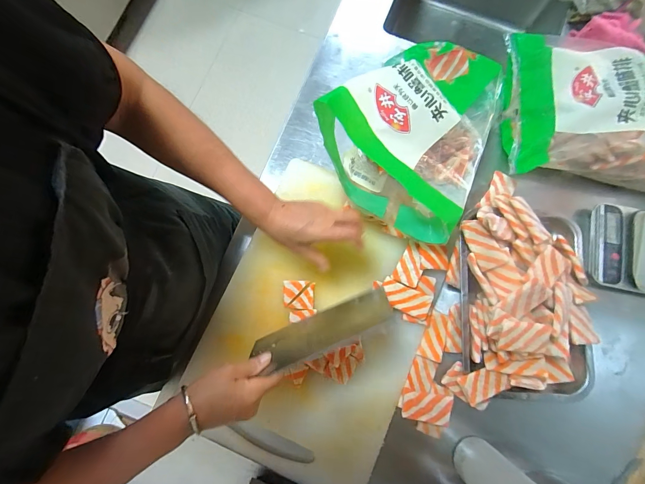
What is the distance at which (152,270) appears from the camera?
0.375 m

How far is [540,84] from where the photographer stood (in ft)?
1.833

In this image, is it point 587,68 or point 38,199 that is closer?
point 38,199

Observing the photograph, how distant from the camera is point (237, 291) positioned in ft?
1.715

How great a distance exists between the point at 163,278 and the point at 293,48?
5.224ft

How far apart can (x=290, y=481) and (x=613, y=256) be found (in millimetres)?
653

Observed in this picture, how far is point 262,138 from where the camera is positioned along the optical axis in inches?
74.34

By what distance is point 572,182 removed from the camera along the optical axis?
0.602 m

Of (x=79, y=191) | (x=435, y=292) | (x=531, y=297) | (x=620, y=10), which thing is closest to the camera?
(x=79, y=191)

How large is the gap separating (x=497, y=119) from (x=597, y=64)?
0.165m

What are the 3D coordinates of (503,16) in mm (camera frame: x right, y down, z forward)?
(508, -633, 882)

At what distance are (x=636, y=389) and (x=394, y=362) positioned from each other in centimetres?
43.0

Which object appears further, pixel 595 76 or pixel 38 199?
pixel 595 76

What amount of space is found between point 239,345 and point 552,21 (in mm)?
934

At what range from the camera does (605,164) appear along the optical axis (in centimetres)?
53.4

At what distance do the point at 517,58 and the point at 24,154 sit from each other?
0.722m

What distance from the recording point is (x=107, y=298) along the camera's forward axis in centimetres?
29.1

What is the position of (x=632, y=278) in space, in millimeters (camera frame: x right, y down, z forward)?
(524, 61, 532)

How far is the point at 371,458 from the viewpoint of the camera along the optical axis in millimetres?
479

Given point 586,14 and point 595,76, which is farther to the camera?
point 586,14

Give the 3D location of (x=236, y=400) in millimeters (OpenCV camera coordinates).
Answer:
(-97, 180, 358)

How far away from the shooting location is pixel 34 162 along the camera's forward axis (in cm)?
19.9

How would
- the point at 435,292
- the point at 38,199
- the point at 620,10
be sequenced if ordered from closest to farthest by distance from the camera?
the point at 38,199 → the point at 435,292 → the point at 620,10
